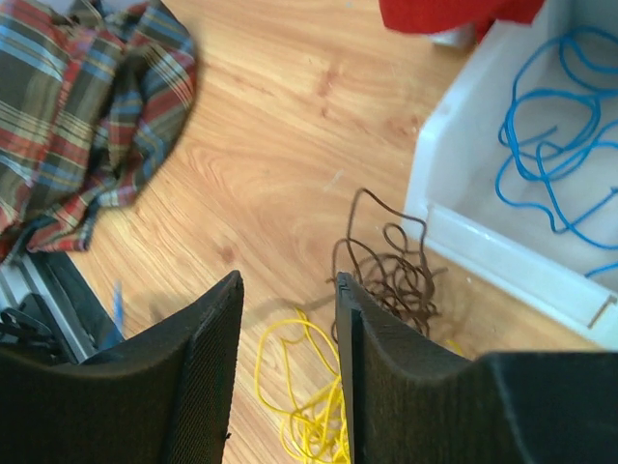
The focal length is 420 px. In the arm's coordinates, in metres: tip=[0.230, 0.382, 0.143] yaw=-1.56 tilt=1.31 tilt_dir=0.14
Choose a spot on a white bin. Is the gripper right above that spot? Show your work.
White bin: pixel (519, 275)
Going straight down, the gripper lands at: (391, 338)
Gap right in the image ~ 0.077 m
Gap up in the image ~ 0.019 m
Image right, in the arm's axes = (cos(yaw), sin(yaw)) = (cos(-1.56), sin(-1.56)) = (0.011, -1.000)
Image up, in the arm's axes = (-sin(yaw), cos(yaw)) = (1.000, 0.011)
Move = gap right * image right + gap up * image up = 0.077 * (0.011, -1.000) + 0.019 * (1.000, 0.011) = (0.020, -0.077) m
Goal = tip + move = (0.230, 0.382) + (0.020, -0.077) = (0.250, 0.305) m
Distance to move = sqrt(0.020**2 + (-0.077)**2) = 0.080 m
Lined up (within 0.02 m)? 0.080 >= 0.02, so no
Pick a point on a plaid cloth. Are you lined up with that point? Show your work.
Plaid cloth: pixel (57, 116)
Going straight down, the gripper lands at: (391, 338)
Gap right in the image ~ -0.270 m
Gap up in the image ~ 0.206 m
Image right, in the arm's axes = (cos(yaw), sin(yaw)) = (cos(-1.56), sin(-1.56)) = (0.011, -1.000)
Image up, in the arm's axes = (-sin(yaw), cos(yaw)) = (1.000, 0.011)
Move = gap right * image right + gap up * image up = -0.270 * (0.011, -1.000) + 0.206 * (1.000, 0.011) = (0.203, 0.272) m
Goal = tip + move = (0.230, 0.382) + (0.203, 0.272) = (0.433, 0.654) m
Distance to move = sqrt(0.203**2 + 0.272**2) = 0.339 m
Lined up (within 0.02 m)? 0.339 >= 0.02, so no
